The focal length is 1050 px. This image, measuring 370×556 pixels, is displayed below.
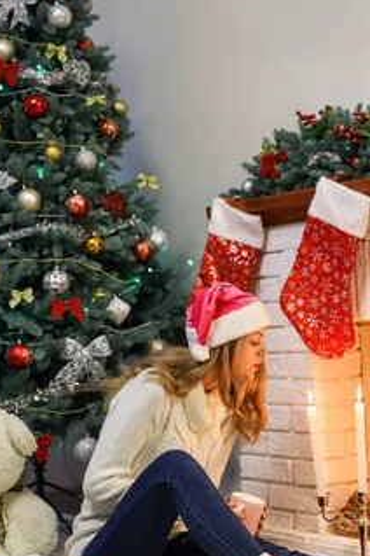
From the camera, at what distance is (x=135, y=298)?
3651 millimetres

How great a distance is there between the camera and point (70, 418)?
3.45 m

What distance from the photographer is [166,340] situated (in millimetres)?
3780

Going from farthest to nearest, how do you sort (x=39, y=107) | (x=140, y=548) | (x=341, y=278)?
1. (x=39, y=107)
2. (x=341, y=278)
3. (x=140, y=548)

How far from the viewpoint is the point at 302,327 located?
9.68ft

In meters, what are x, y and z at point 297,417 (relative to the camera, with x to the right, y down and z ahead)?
(0.34, 0.42, 3.15)

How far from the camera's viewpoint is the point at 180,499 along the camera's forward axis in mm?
2349

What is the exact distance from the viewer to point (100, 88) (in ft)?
12.2

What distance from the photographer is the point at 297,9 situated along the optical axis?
3.65 metres

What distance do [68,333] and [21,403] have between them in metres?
0.28

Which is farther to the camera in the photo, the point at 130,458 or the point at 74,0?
the point at 74,0

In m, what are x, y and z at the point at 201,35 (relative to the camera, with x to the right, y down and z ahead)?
(0.06, -0.94, 4.07)

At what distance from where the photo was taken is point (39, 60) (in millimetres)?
3586

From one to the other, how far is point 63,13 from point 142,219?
0.76 meters

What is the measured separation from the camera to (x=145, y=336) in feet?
11.8

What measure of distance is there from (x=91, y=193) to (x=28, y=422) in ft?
2.59

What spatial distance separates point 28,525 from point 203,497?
3.25 ft

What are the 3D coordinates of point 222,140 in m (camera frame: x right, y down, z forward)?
(0.14, -0.52, 3.96)

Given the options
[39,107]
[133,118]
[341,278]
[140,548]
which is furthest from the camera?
[133,118]

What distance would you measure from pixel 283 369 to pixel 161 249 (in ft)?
2.80

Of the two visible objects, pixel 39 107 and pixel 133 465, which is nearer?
pixel 133 465

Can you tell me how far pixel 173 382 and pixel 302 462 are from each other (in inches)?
27.8

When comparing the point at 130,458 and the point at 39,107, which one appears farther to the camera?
the point at 39,107
